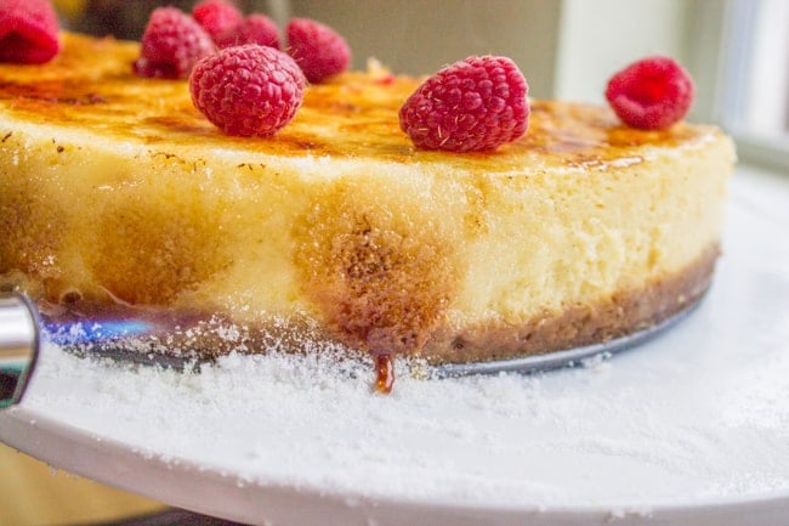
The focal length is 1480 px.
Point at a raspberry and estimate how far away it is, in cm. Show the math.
Position in the image: (469, 106)
Endpoints: (401, 125), (528, 89)
Span in the image = sqrt((528 - 401)^2 + (125 - 89)^2) = 132 px
True span ≈ 2.3 cm
Depth = focal length * true span / span in the image = 1480 * 2.3 / 132 = 25.8 cm
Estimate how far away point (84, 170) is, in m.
0.250
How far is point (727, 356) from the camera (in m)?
0.281
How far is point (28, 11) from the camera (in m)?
0.320
